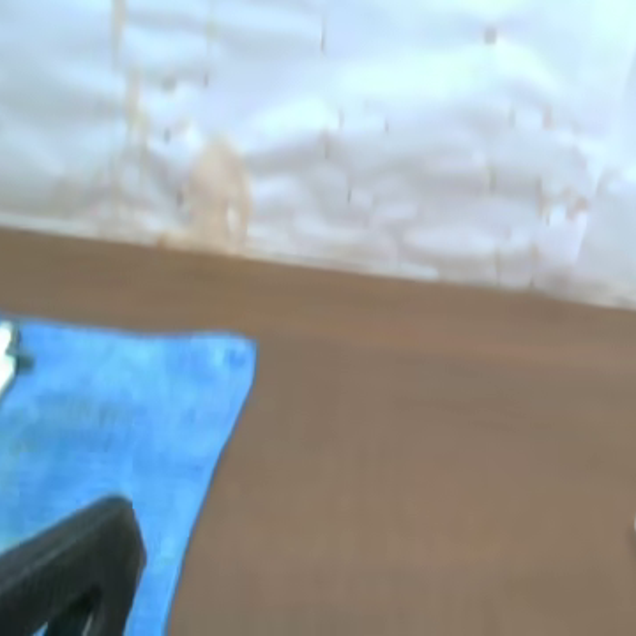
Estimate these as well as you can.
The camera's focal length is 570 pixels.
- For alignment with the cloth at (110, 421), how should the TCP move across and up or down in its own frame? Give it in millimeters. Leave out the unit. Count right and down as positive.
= -198, 143
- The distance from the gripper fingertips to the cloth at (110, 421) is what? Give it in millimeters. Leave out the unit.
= 322
